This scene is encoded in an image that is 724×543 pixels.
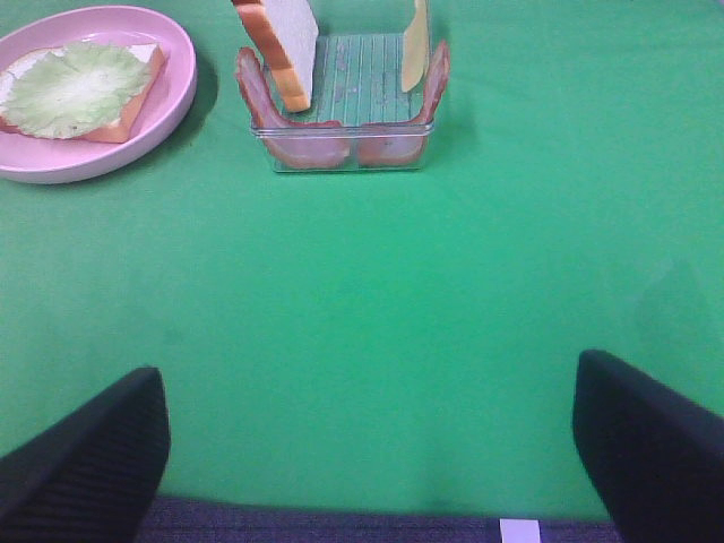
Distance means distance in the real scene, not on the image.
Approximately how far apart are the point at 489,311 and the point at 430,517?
0.128 m

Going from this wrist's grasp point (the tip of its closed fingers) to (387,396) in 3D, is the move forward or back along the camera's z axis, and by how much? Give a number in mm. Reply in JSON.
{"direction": "forward", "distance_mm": 216}

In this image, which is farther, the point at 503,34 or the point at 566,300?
the point at 503,34

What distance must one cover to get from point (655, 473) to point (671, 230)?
34.1cm

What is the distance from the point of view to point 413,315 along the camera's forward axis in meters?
0.365

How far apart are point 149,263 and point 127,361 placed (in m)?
0.074

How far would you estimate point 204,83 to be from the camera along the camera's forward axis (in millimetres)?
507

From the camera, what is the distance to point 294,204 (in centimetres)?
42.3

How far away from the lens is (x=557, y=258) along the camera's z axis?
1.250ft

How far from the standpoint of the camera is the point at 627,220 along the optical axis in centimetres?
39.4

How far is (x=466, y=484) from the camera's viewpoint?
1.005 ft

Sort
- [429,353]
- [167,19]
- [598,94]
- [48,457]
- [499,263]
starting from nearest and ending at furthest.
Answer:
[48,457] → [429,353] → [499,263] → [598,94] → [167,19]

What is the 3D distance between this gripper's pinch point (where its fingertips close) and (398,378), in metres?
0.227

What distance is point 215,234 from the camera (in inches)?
16.23

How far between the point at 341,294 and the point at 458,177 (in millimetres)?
131

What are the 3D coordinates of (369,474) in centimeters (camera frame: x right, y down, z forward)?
(0.4, 12.3, 31.3)

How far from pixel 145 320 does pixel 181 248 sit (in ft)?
0.193

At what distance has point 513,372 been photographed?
0.339 m

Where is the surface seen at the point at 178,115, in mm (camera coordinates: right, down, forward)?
(-148, -109, 458)

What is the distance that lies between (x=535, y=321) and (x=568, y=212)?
9.3cm

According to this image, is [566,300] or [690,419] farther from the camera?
[566,300]

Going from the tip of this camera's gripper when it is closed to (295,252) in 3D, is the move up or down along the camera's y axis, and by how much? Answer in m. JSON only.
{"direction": "up", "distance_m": 0.030}

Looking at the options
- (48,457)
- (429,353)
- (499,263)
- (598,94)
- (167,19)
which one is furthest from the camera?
(167,19)

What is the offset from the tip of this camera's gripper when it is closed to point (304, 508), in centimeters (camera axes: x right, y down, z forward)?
(-3.1, 10.7, 18.5)

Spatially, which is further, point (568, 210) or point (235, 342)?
point (568, 210)

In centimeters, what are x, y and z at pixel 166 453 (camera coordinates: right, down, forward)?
(-4.1, 4.2, 12.0)

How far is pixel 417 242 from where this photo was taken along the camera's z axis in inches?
15.60
